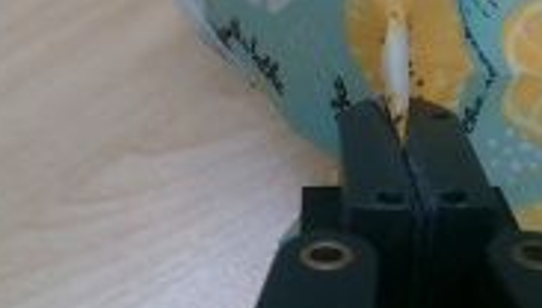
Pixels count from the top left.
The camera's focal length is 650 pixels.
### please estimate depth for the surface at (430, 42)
11.1 cm

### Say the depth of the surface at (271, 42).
13.2 cm

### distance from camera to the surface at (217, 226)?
17.9 cm

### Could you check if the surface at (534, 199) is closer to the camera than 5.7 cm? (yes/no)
no

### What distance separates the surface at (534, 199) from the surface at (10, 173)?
14.1 cm

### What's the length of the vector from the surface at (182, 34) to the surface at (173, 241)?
6.1 cm

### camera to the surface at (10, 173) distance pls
18.8 cm

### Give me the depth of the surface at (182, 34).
19.4 cm

